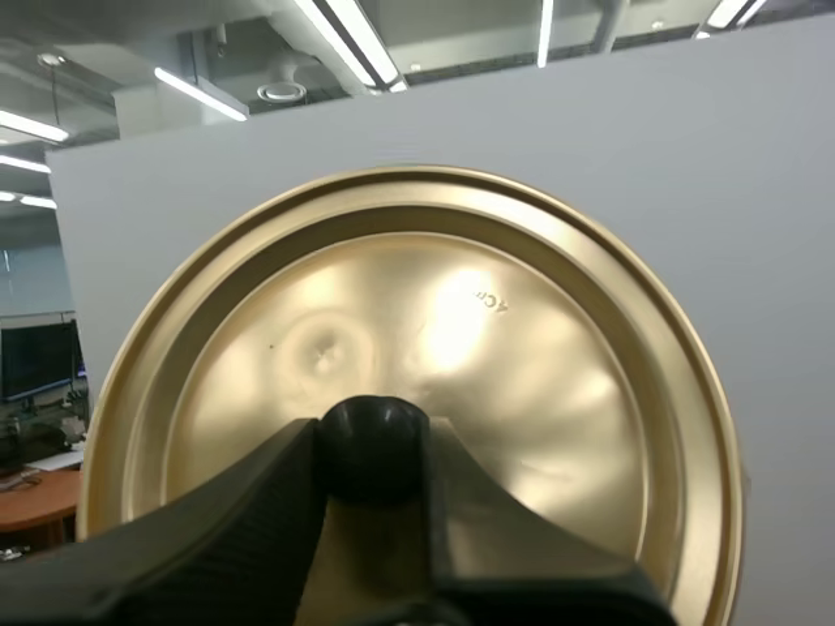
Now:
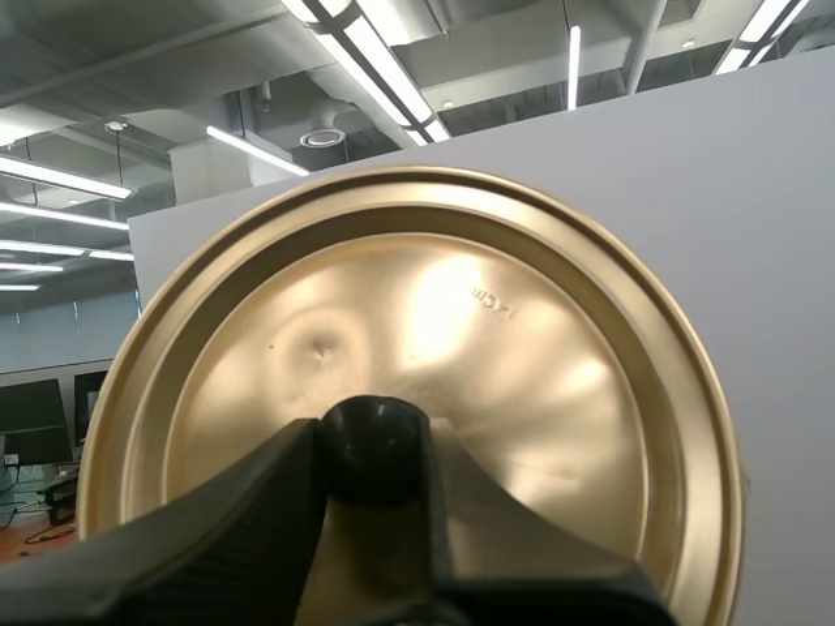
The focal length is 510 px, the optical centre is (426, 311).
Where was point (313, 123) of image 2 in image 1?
[272, 75]
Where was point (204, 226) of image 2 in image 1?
[141, 168]
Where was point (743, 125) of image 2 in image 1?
[716, 96]
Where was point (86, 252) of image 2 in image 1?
[17, 197]
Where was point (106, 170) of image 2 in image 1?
[39, 108]
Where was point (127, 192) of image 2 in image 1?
[64, 135]
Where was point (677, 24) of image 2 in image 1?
[648, 3]
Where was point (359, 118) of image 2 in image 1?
[322, 73]
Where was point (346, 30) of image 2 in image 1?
out of view
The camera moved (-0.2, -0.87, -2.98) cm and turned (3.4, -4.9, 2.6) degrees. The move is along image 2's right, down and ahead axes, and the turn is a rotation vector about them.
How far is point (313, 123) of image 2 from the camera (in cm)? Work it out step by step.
Same point in image 1: (272, 75)
Lens distortion: small
Without the rotation = (272, 75) rotated by (-3.4, 4.9, -2.6) degrees = (312, 121)
Parallax in y = 121 - 123 = -2 px, too small to triangulate
Depth ~ 367.1 cm
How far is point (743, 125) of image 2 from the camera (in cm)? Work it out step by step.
Same point in image 1: (716, 96)
Lens distortion: small
Without the rotation = (716, 96) rotated by (-3.4, 4.9, -2.6) degrees = (759, 106)
Parallax in y = 106 - 125 = -19 px
Pixels from centre = 106 - 311 = -205 px
Depth = (focal length * move down - pixels from centre * move ahead) / parallax = (510 * (-0.87) - (-205) * (-2.98)) / (-19) = (-443.7 - 610.9) / (-19) = -1054.6 / (-19) = 55.5 cm
